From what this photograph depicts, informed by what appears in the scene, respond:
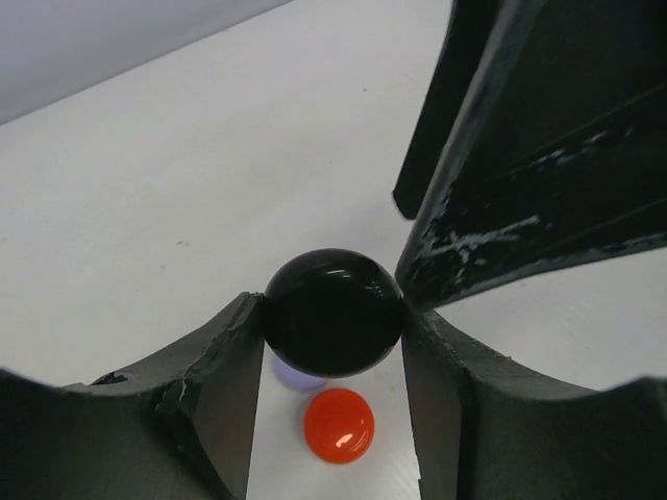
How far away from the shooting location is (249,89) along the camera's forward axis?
49.5cm

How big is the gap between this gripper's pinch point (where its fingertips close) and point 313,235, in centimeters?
23.2

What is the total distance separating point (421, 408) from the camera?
0.366ft

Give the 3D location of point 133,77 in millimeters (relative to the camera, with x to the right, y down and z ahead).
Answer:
(-255, -225, 515)

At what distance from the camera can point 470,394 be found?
0.233 feet

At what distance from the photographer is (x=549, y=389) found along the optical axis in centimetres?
6.5

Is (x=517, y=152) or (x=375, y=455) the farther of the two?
(x=375, y=455)

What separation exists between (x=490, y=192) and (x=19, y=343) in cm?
39.3

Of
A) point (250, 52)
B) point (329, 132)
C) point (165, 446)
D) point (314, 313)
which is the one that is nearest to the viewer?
point (165, 446)

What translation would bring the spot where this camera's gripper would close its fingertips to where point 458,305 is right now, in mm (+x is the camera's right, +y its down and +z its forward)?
(102, 25, 187)

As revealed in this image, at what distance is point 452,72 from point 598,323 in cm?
27.6

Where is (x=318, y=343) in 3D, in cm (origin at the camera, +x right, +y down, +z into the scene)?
(-0.5, 2.9, 13.3)

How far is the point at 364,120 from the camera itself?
45.9 cm

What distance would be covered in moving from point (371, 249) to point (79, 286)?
261mm

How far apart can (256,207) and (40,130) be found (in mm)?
293

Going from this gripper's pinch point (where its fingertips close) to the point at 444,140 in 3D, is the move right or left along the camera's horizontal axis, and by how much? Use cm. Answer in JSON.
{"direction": "right", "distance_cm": 4.1}

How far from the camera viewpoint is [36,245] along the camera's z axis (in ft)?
1.263

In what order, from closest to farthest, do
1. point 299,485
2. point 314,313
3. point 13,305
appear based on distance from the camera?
point 314,313 → point 299,485 → point 13,305

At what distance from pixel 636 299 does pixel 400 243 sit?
0.198 m

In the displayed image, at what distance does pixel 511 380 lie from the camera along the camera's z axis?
73 millimetres

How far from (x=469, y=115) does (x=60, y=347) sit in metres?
0.368

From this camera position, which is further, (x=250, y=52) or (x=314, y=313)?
(x=250, y=52)

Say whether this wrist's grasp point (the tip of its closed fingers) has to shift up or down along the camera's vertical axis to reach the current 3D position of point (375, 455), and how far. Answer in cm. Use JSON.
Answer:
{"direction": "down", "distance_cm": 12.1}

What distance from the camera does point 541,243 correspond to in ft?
0.285

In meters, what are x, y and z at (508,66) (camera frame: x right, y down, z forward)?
(0.032, -0.034, 0.073)

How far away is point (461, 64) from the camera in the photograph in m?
0.140

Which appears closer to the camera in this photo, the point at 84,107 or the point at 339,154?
the point at 339,154
